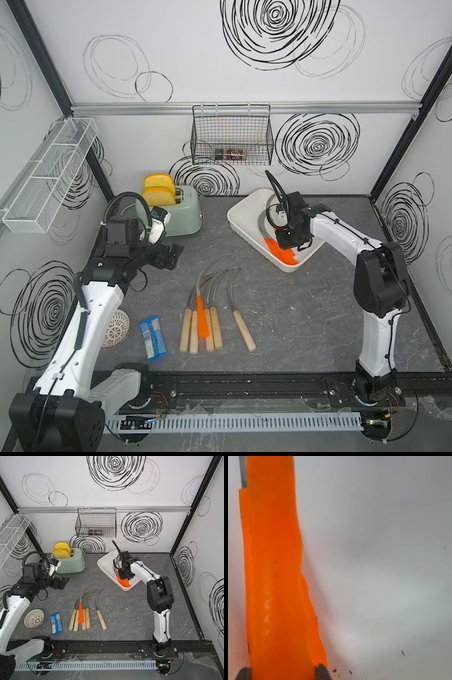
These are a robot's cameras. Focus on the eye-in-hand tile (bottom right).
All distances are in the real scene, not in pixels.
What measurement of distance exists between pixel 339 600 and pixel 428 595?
0.068 meters

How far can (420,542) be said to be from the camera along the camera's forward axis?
0.178m

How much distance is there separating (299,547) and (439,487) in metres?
0.140

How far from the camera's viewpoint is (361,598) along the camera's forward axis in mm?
176

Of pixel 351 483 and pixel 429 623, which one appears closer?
pixel 351 483

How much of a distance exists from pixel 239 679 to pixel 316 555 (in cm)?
10.1

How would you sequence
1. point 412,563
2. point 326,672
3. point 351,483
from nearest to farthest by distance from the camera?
point 326,672 < point 351,483 < point 412,563

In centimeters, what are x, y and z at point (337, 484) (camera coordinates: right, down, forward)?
(-0.3, -5.8, 15.7)

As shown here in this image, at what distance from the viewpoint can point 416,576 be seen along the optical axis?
182 mm

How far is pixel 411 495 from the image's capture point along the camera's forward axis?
0.561ft

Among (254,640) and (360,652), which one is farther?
(360,652)

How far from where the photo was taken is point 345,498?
16.1 cm

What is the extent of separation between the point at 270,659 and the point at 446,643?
0.158m

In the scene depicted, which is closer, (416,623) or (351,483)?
(351,483)

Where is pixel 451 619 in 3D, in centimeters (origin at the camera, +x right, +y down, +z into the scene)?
(8.1, 3.6, 19.2)

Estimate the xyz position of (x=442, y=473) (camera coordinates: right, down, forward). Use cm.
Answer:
(7.0, -6.3, 17.3)

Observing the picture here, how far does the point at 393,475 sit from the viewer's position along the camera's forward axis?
6.52 inches

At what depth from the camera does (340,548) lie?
0.544ft

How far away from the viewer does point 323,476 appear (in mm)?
154

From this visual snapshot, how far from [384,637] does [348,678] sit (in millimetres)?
43

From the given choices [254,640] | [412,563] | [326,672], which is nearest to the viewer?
[254,640]

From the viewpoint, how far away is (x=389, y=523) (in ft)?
0.562

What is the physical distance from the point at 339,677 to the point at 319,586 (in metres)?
0.074
